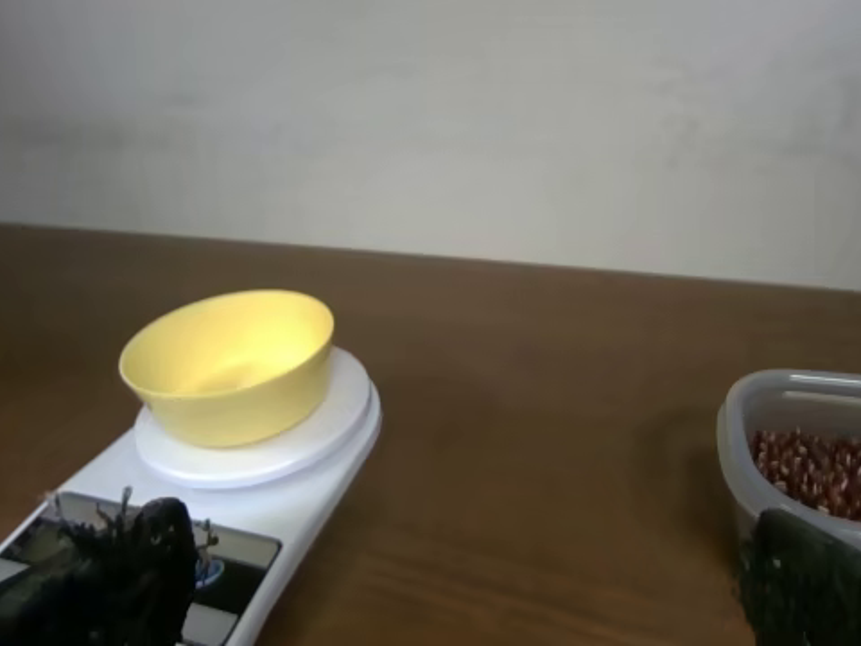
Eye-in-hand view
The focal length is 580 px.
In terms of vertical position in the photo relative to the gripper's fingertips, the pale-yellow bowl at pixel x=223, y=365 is further up.
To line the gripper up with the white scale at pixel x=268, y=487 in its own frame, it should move 4.5 inches left and 5.6 inches down.
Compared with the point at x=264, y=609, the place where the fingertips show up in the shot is higher.
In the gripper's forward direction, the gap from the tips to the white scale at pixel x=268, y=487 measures 7.1 inches.
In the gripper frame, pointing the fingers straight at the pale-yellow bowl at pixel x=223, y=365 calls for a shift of 6.7 inches left and 4.6 inches down.
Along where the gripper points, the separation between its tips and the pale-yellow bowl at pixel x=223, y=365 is 10.6 inches.
